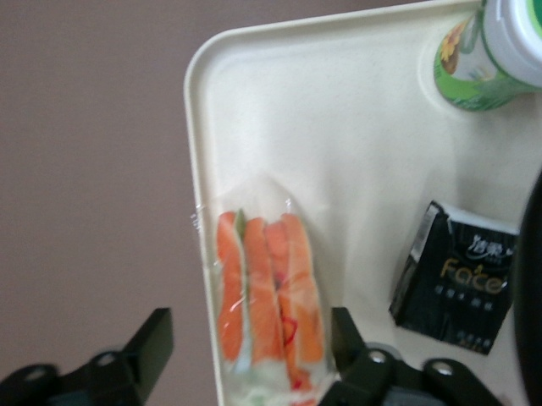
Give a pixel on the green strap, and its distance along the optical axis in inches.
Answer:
Not in the image.
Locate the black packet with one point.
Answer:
[457, 287]
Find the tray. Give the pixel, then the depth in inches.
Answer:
[340, 152], 7.8 in
